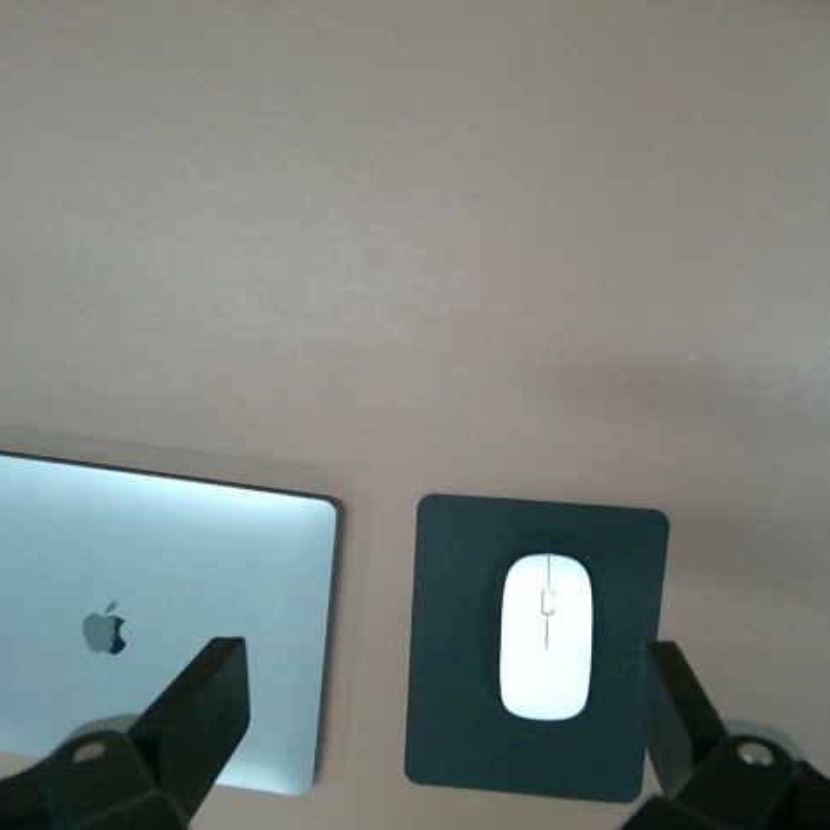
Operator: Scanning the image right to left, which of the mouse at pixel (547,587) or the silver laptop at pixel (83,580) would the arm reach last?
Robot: The silver laptop
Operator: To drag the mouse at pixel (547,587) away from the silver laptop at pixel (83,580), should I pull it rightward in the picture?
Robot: Yes
